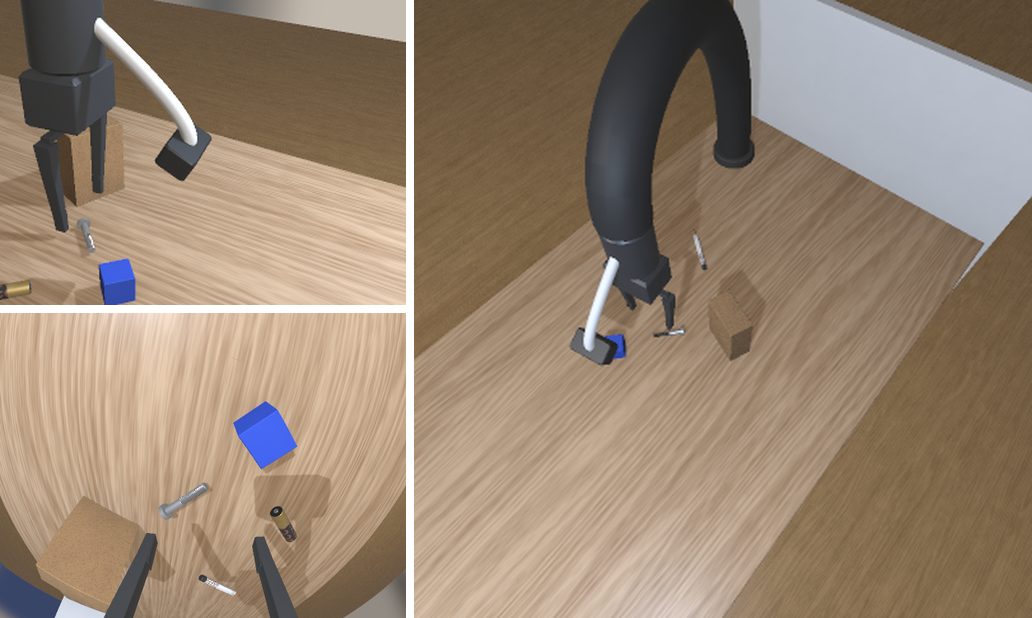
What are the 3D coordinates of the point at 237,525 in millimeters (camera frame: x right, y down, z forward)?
(36, 63, 198)

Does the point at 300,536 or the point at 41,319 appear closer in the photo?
the point at 41,319

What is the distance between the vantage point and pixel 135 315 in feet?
0.351

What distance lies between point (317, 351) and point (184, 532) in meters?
0.214

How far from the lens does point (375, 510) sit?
0.188 metres

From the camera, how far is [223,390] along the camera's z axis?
13.4 cm

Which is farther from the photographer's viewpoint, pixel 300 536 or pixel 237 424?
pixel 300 536

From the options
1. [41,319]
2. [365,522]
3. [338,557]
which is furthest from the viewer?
[338,557]

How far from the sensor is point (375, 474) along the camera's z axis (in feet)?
0.531

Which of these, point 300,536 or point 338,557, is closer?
point 300,536

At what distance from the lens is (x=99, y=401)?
140 millimetres

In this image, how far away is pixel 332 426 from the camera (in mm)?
142

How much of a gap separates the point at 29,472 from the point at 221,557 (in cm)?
27.1

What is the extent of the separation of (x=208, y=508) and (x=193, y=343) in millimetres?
145

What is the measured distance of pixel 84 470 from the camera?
17.3 centimetres

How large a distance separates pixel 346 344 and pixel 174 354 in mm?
139

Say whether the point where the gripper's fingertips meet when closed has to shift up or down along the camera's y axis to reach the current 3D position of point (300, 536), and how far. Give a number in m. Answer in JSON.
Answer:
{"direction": "down", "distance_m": 0.036}

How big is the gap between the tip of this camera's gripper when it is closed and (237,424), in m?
0.084

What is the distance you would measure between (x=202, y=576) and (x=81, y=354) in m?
0.293

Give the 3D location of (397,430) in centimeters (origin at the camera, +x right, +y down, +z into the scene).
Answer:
(20.9, -3.7, 13.5)

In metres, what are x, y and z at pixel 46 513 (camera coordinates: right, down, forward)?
(-0.224, 0.069, 0.213)

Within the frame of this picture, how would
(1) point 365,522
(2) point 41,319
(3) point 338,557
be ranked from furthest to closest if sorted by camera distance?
(3) point 338,557 → (1) point 365,522 → (2) point 41,319

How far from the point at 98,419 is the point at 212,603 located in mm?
363

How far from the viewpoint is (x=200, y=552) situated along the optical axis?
0.735 feet

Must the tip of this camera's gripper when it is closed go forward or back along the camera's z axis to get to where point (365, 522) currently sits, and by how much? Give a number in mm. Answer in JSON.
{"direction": "forward", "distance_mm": 76}

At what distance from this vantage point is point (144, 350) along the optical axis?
121 mm

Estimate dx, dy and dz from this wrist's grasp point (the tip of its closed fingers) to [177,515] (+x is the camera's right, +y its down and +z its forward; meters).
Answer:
(-0.028, 0.001, 0.072)
